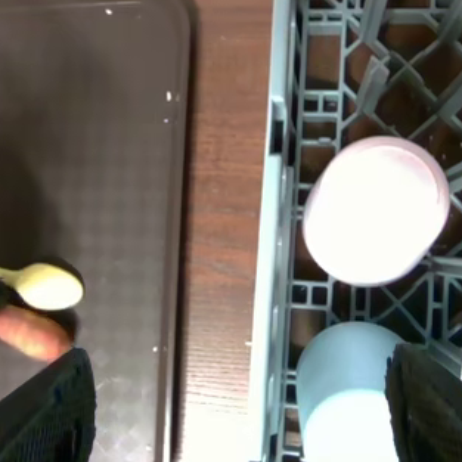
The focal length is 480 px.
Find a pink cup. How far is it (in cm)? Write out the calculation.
Location: (375, 213)
Opposite edges: (322, 175), (428, 247)
Apparent span = sqrt((428 - 322)^2 + (247 - 175)^2) = 128 px
Actual span ≈ 5.6 cm
Distance = focal length * actual span / apparent span = 480 * 5.6 / 128 = 21.0 cm
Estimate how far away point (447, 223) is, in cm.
32.4
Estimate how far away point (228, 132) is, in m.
0.360
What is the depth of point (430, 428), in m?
0.070
